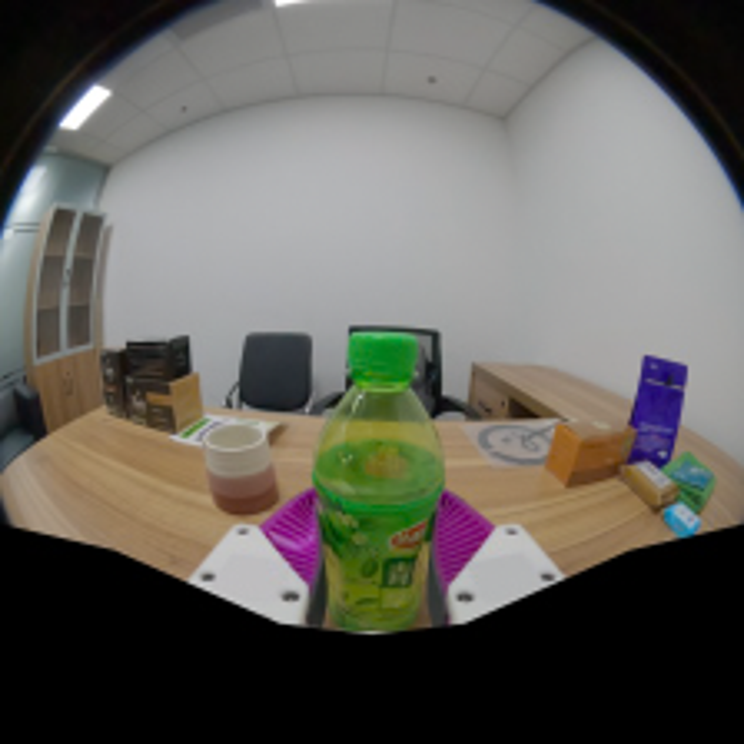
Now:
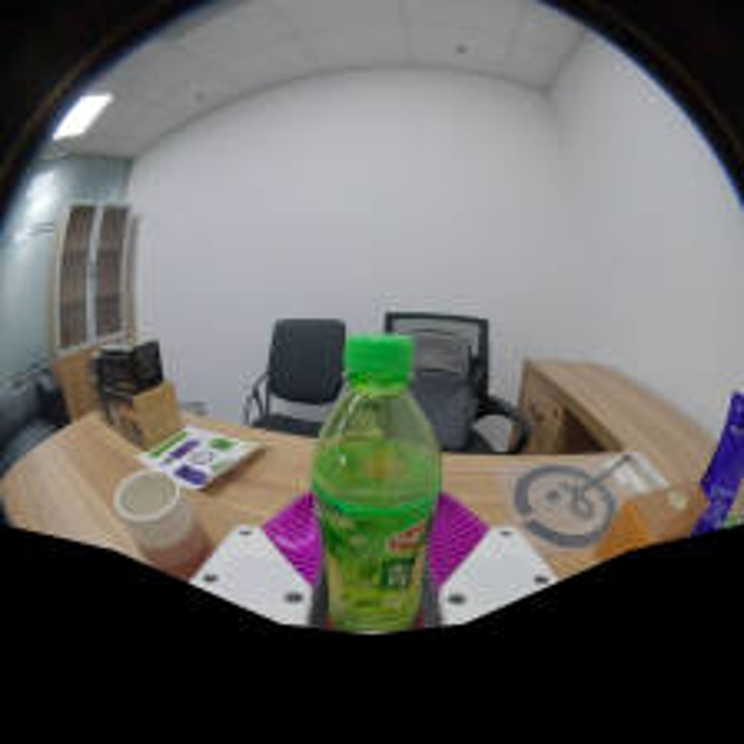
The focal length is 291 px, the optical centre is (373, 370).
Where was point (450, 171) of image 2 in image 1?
[407, 198]
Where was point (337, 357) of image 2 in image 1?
[304, 367]
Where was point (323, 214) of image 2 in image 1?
[291, 235]
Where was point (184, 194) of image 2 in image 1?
[158, 207]
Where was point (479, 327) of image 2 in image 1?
[432, 337]
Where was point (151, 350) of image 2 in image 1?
[182, 343]
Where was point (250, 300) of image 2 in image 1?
[219, 315]
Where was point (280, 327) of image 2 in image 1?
[250, 340]
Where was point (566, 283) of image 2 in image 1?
[509, 297]
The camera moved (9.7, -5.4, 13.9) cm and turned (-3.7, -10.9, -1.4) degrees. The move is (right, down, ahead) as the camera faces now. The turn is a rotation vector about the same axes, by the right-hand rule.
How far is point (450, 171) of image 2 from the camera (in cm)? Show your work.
In image 1: (407, 198)
Lens distortion: too large to triangulate
Estimated depth ≈ 118.4 cm
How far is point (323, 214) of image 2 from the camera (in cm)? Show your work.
In image 1: (291, 235)
Lens distortion: too large to triangulate
Estimated depth ≈ 134.3 cm
